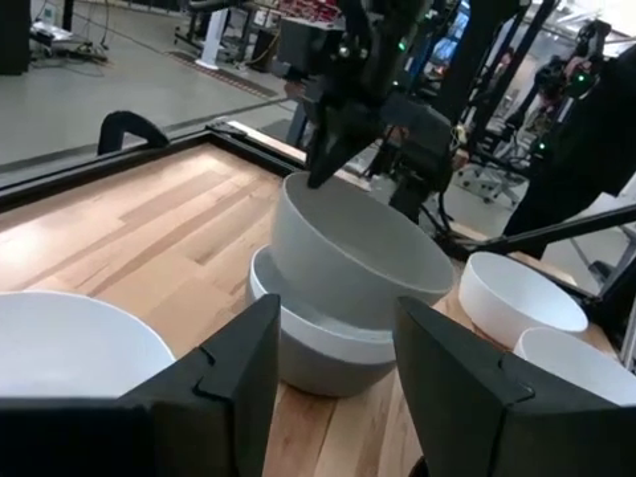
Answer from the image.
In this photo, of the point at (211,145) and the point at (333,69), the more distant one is the point at (211,145).
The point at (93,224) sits 0.426 m from the camera.
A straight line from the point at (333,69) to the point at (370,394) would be 0.273 m long.
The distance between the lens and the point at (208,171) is 0.636 m.
